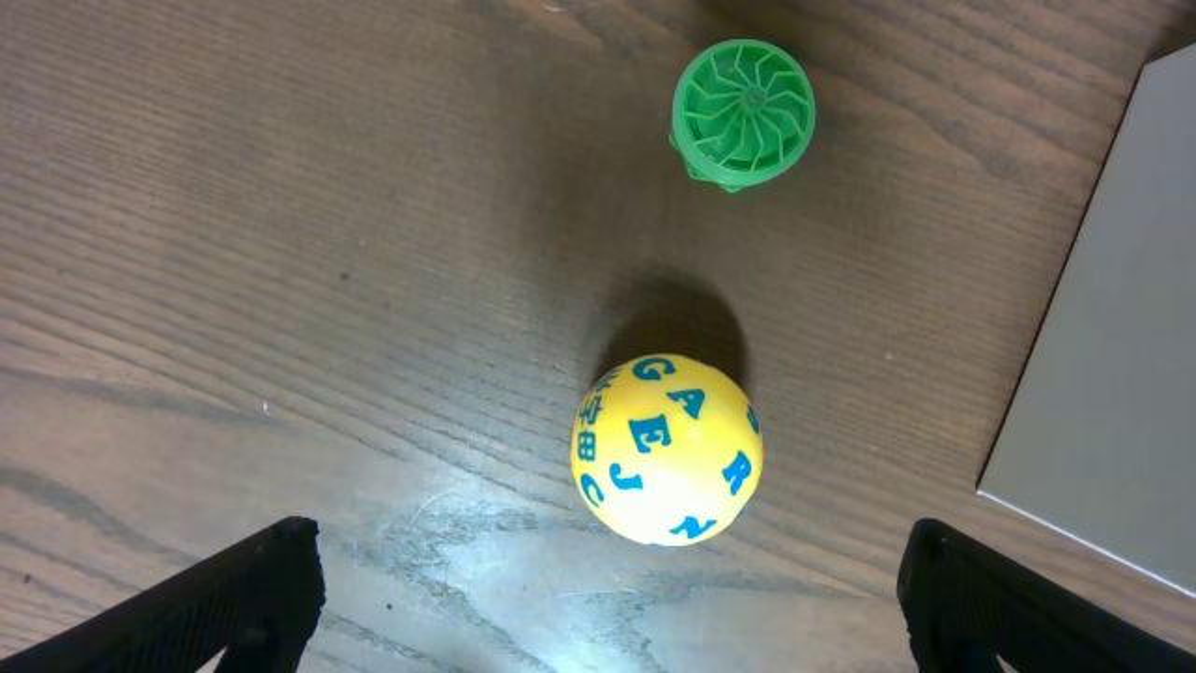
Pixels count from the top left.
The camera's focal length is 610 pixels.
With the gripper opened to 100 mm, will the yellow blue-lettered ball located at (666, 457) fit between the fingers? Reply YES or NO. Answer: YES
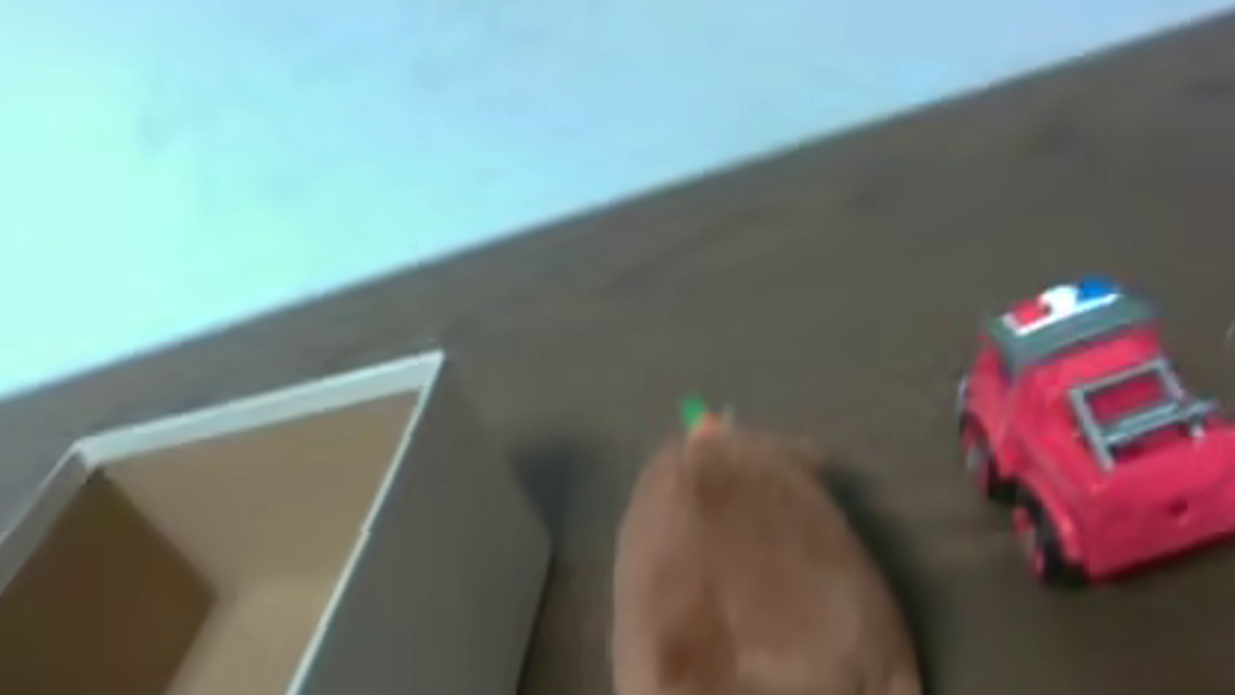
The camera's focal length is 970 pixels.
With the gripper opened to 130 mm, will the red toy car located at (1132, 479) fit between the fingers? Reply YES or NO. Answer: YES
